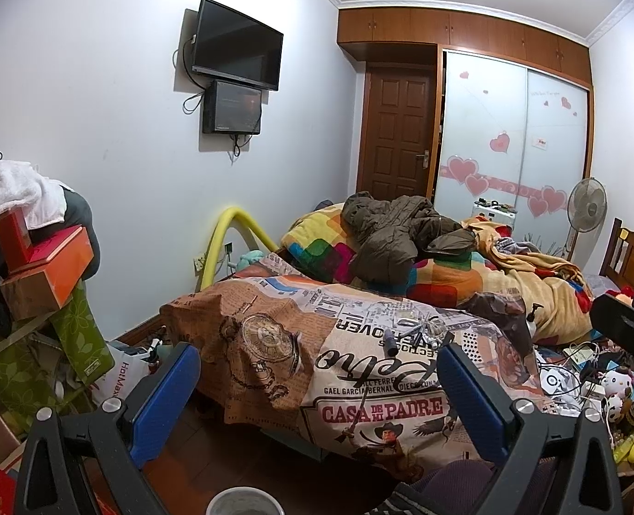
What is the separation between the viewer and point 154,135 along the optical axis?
1.042 m

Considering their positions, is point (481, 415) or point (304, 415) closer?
point (481, 415)

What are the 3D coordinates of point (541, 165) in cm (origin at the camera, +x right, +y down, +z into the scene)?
(196.7, -82.8, 180.2)

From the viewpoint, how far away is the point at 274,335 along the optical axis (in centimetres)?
62.3

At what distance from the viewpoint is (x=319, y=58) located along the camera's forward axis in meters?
2.045

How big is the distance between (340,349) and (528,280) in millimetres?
770

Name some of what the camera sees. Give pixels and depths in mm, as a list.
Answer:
- dark wooden floor [271,457]: 745 mm
- newspaper-print bedspread [363,383]: 554 mm
- smaller screen [232,107]: 1308 mm
- multicoloured quilt [331,254]: 1105 mm
- television [236,45]: 1159 mm
- brown jacket [391,236]: 868 mm

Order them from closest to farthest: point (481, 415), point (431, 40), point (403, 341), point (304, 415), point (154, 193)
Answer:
point (481, 415)
point (304, 415)
point (403, 341)
point (154, 193)
point (431, 40)

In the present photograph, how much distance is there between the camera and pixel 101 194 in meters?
0.888

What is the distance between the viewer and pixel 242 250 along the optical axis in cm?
183.6

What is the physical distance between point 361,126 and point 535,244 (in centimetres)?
227.8

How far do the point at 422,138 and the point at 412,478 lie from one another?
310.3 cm

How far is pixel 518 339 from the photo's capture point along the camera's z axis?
0.670 meters

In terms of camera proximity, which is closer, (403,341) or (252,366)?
(252,366)

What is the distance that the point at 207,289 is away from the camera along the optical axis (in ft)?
2.493

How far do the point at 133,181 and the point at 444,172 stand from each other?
2.327 m

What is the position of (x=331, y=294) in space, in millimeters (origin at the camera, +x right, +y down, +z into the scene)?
(43, 110, 842)

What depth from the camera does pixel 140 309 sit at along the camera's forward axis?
1183 millimetres
